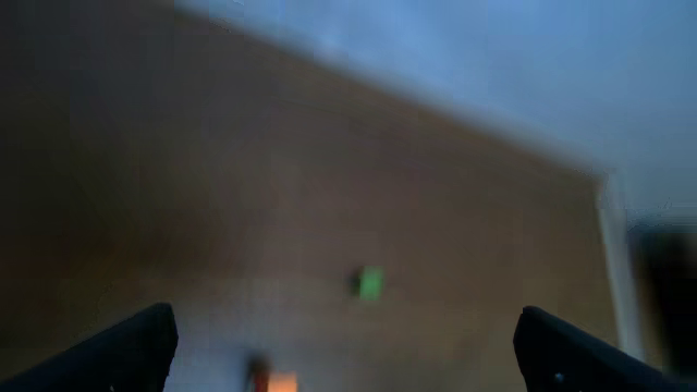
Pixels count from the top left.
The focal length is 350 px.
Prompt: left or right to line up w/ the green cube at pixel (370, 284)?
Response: right

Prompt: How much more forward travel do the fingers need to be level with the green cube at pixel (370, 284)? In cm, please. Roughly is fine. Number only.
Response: 29

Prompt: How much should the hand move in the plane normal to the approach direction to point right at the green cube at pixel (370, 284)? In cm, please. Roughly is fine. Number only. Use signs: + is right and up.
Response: 2, -24

